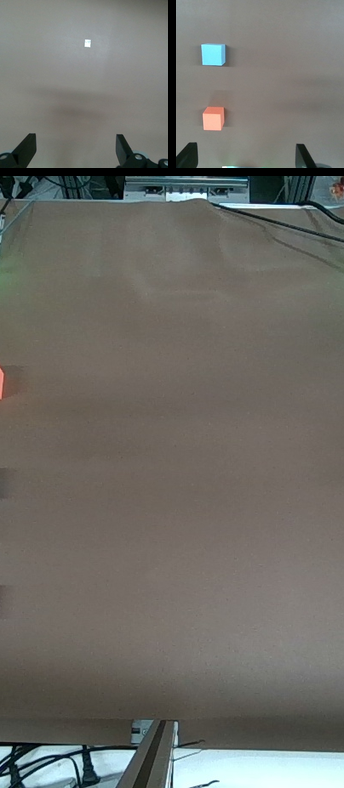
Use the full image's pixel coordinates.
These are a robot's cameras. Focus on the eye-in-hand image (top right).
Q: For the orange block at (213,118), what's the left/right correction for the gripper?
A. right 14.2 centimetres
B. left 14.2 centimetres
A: B
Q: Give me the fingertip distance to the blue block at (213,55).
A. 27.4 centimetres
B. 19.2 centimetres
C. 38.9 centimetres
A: C
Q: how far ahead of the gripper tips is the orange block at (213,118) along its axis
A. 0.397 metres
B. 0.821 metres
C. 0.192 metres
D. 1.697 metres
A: A
